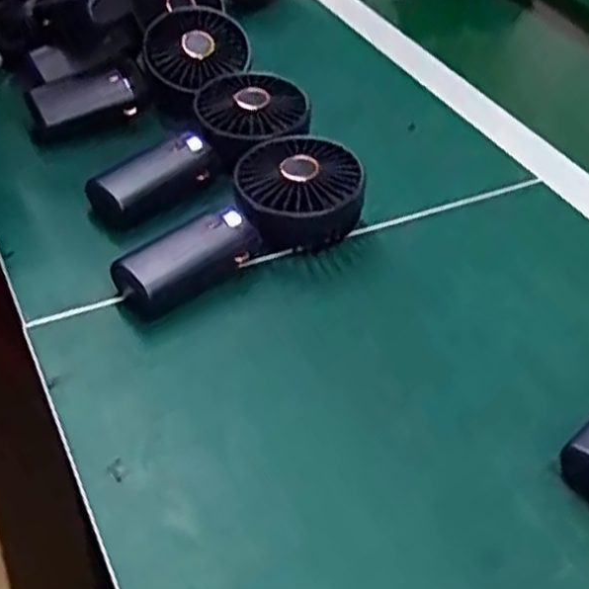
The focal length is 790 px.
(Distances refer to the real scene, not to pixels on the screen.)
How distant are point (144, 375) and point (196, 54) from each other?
0.344 metres

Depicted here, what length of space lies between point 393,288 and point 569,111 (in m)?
0.725

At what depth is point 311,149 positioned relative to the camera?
56.1 centimetres

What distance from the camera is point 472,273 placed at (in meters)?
0.541

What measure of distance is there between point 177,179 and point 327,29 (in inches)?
9.53

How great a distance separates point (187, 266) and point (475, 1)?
29.71 inches

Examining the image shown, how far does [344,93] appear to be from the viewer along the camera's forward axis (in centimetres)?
66.2

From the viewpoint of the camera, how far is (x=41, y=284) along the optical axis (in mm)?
591

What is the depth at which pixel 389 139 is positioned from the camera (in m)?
0.676

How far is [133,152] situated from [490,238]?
0.906ft

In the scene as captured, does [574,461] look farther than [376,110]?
No

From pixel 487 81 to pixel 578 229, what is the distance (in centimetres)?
63.5

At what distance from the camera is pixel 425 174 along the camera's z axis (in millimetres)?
687

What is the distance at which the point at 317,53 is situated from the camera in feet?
2.288

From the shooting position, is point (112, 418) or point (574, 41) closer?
point (112, 418)

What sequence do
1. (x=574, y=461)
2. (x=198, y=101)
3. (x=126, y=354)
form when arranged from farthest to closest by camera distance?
(x=198, y=101)
(x=126, y=354)
(x=574, y=461)

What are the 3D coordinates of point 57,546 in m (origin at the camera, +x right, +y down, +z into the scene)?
(-0.222, 0.237, 0.731)

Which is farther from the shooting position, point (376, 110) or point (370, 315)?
point (376, 110)

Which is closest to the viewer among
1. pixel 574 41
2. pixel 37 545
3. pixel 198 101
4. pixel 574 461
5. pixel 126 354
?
pixel 574 461

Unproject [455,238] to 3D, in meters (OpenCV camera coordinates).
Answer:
(0.114, -0.039, 0.568)

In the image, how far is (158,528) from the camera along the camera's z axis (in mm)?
389

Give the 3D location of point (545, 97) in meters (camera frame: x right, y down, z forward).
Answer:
(0.348, -0.274, 1.124)

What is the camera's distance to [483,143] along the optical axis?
0.713m
